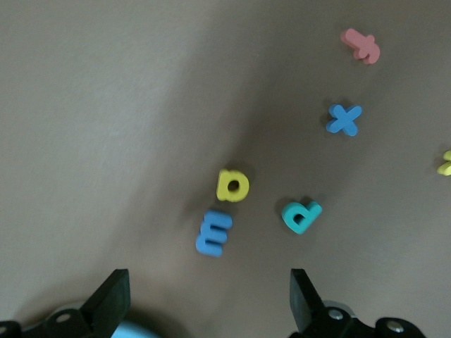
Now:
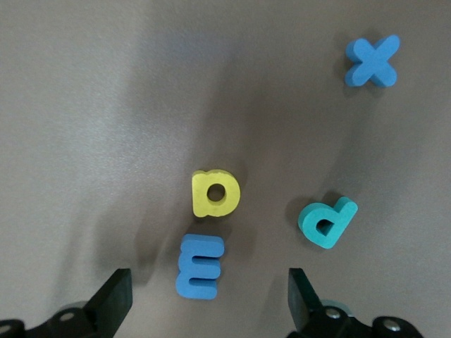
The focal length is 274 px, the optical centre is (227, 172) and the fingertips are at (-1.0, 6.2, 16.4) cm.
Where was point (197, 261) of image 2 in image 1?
[213, 229]
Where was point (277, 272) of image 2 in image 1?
[263, 244]
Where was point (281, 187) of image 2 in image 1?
[275, 188]
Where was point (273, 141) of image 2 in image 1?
[275, 158]
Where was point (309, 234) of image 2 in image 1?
[288, 222]
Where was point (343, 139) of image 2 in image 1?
[319, 164]
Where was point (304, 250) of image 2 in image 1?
[283, 232]
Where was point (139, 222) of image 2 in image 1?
[179, 196]
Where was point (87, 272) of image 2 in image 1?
[141, 224]
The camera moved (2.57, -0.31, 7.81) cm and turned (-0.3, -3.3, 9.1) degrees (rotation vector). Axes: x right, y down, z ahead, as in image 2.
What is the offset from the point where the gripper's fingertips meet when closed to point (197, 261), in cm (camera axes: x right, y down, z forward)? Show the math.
In image 1: (213, 229)
Lens distortion: small
Corrected for the turn = (213, 229) rotated by (0.3, 3.3, -9.1) degrees = (238, 228)
Parallax in x = 238 - 197 = 41 px
Pixels from centre = 238 - 227 = 11 px
Depth = (focal length × move right - pixels from centre × move ahead) / parallax = (274 × 2.57 - 11 × 7.81) / 41 = (704.18 - 85.91) / 41 = 618.27 / 41 = 15.1 cm
Right of the camera = (x - centre x) × depth / focal length = (197 - 227) × 15.1 / 274 = -1.7 cm
Down from the camera = (y - centre y) × depth / focal length = (261 - 172) × 15.1 / 274 = 4.9 cm
Offset = (right, down, depth) - fingertips = (-1.7, 4.9, 15.1) - (-1.0, 6.2, 16.4) = (-0.7, -1.3, -1.3) cm
Would closing now pinch that exact spot? maybe
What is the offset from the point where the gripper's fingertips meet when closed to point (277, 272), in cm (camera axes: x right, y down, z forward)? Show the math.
In image 1: (263, 244)
Lens distortion: small
Corrected for the turn = (263, 244) rotated by (0.3, 3.3, -9.1) degrees = (290, 235)
Parallax in y = 235 - 272 = -37 px
Pixels from centre = 235 - 172 = 63 px
Depth = (focal length × move down - pixels from centre × move ahead) / parallax = (274 × (-0.31) - 63 × 7.81) / (-37) = (-84.94 - 492.03) / (-37) = -576.97 / (-37) = 15.6 cm
Right of the camera = (x - centre x) × depth / focal length = (277 - 227) × 15.6 / 274 = 2.8 cm
Down from the camera = (y - centre y) × depth / focal length = (272 - 172) × 15.6 / 274 = 5.7 cm
Offset = (right, down, depth) - fingertips = (2.8, 5.7, 15.6) - (-1.0, 6.2, 16.4) = (3.8, -0.5, -0.8) cm
Would closing now pinch that exact spot? maybe
